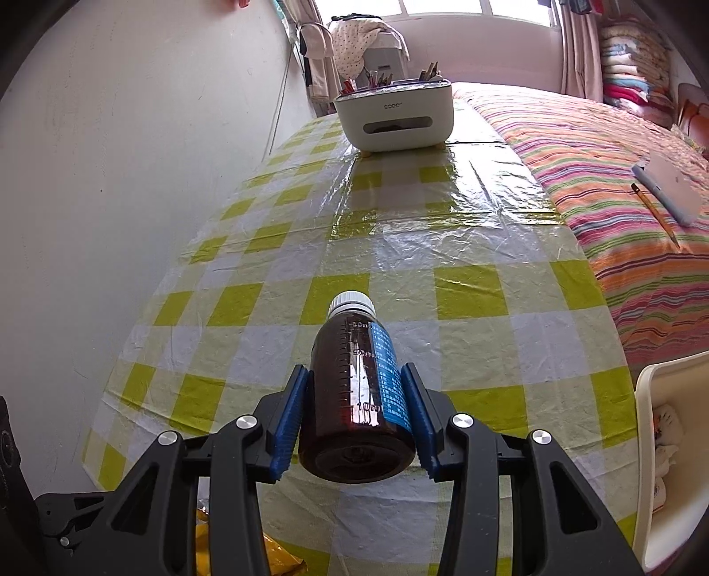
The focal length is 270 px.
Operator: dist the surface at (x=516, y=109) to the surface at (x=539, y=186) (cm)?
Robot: 53.1cm
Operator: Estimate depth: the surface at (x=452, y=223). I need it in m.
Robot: 0.268m
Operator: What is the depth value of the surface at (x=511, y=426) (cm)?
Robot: 13.4cm
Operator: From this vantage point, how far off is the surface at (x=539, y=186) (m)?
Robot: 0.282m
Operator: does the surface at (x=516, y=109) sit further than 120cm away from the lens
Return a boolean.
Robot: false
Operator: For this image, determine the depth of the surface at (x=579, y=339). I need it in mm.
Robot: 151mm
